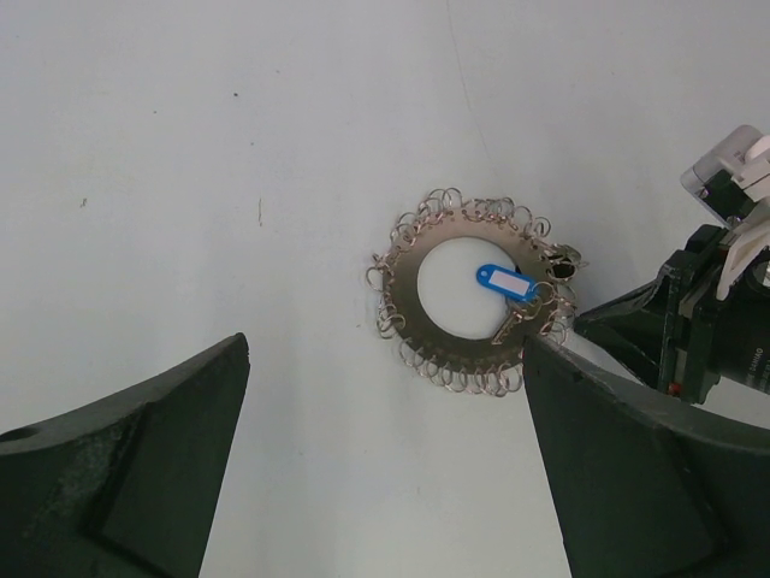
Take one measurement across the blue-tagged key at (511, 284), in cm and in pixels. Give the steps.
Actual size ≈ 4.9 cm
Edge pixels: (478, 271), (536, 294)
Apparent size = √((536 − 478)² + (294 − 271)²) = 62 px
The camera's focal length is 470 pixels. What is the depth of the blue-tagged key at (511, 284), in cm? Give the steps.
Depth = focal length × actual size ÷ apparent size = 470 × 4.9 ÷ 62 = 37.1 cm
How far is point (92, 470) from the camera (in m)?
0.072
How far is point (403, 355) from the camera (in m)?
0.350
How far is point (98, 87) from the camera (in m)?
0.398
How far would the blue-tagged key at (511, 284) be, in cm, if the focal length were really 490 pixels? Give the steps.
Depth = focal length × actual size ÷ apparent size = 490 × 4.9 ÷ 62 = 38.7 cm
